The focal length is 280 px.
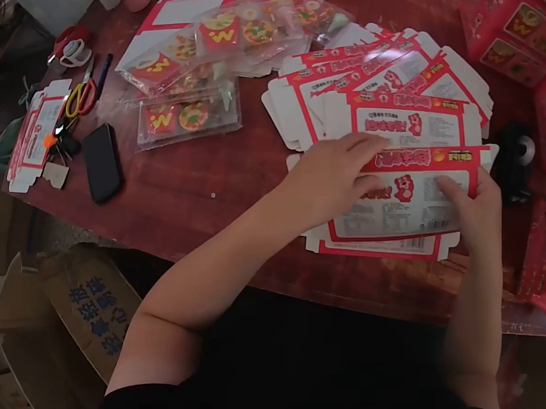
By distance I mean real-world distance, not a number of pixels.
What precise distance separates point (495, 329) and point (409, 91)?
0.382 m

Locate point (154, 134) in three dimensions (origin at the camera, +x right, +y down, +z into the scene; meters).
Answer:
(-0.222, -0.133, 0.486)

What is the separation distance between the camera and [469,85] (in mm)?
385

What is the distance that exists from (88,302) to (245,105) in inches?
21.97

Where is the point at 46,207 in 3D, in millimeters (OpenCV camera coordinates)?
(-534, 1, 512)

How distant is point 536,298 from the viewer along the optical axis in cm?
31.6

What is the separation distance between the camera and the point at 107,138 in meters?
0.511

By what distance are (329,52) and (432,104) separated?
19.9 cm

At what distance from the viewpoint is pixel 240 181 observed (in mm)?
481

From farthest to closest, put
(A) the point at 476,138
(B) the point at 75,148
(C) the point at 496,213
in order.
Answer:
(B) the point at 75,148
(A) the point at 476,138
(C) the point at 496,213

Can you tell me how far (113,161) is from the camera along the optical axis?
497 mm

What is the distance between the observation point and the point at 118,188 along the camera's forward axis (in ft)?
1.607

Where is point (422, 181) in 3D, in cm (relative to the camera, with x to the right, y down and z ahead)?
(18.0, -3.0, 30.8)

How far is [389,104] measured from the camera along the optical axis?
40.8 centimetres

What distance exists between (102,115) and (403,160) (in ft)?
1.979

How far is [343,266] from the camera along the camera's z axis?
1.406ft

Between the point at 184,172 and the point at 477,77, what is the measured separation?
0.569 metres

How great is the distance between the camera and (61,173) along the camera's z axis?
512 mm

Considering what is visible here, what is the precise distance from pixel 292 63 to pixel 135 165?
0.349m

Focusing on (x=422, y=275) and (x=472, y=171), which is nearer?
(x=472, y=171)

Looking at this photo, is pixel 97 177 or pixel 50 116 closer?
pixel 97 177

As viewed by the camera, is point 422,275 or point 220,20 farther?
point 220,20

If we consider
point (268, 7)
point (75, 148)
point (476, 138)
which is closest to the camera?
point (476, 138)
